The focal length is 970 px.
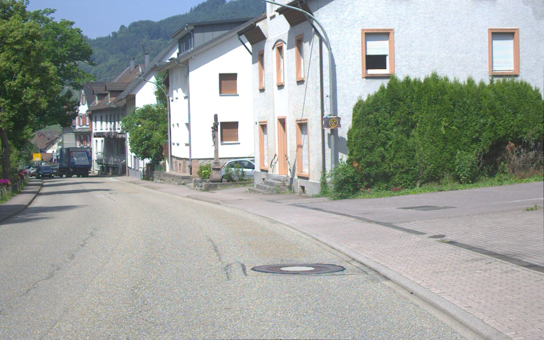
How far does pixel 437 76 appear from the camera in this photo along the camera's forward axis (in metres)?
31.2

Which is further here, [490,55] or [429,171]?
[490,55]

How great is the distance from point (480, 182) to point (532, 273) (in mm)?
20240

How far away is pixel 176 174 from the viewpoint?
66.2 meters

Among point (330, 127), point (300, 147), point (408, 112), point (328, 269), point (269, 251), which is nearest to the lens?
point (328, 269)

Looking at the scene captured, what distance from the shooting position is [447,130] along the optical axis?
3081 centimetres

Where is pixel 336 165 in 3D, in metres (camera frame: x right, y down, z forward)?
(2.42, -0.04, 35.29)

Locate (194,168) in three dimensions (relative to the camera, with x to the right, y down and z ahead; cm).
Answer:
(-491, 10, 6267)

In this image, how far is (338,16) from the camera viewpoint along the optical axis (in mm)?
35120

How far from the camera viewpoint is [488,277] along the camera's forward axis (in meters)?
11.3

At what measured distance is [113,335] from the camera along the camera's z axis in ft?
27.3

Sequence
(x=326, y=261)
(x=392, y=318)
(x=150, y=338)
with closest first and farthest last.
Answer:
1. (x=150, y=338)
2. (x=392, y=318)
3. (x=326, y=261)

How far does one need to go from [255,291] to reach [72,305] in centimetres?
213

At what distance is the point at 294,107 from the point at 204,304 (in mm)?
30339

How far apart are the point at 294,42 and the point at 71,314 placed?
102ft

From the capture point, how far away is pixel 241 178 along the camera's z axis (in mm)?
51540

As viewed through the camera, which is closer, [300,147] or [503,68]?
[503,68]

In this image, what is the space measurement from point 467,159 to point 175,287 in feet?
68.6

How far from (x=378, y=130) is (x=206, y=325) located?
2214 cm

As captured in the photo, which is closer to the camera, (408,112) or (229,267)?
(229,267)

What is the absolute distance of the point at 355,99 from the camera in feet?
116

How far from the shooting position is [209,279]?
1202 cm

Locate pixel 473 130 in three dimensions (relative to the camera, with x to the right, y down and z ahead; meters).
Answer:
(6.51, -1.14, 31.10)
